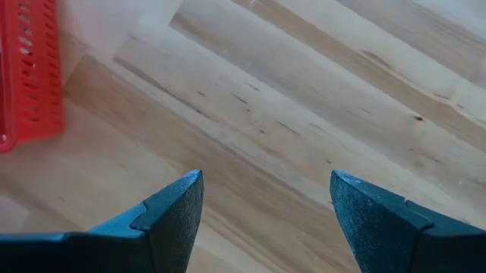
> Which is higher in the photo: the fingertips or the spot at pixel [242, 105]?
the spot at pixel [242, 105]
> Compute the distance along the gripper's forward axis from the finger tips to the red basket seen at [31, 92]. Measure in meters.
0.054
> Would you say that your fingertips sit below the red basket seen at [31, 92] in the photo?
yes
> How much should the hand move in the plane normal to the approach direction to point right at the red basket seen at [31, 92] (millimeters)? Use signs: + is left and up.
(144, 29)
